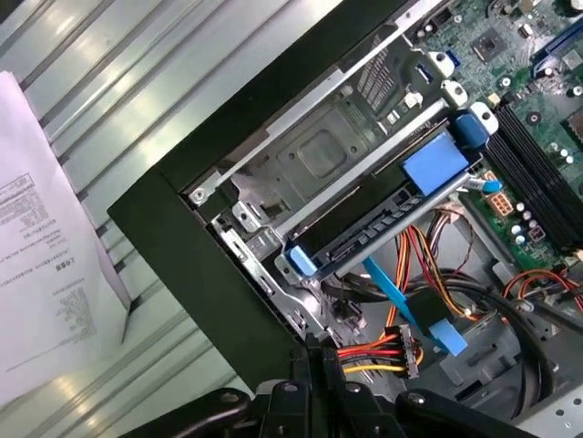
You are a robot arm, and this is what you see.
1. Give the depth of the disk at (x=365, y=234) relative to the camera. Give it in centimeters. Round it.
19 centimeters, roughly.
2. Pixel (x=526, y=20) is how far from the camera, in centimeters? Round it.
That's 29 centimeters.
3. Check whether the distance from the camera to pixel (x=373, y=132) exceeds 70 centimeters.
no
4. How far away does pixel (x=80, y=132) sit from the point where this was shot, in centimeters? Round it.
That's 35 centimeters.
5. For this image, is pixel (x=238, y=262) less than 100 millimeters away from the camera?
no
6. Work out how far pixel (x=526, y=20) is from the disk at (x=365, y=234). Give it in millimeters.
Around 253 millimeters.
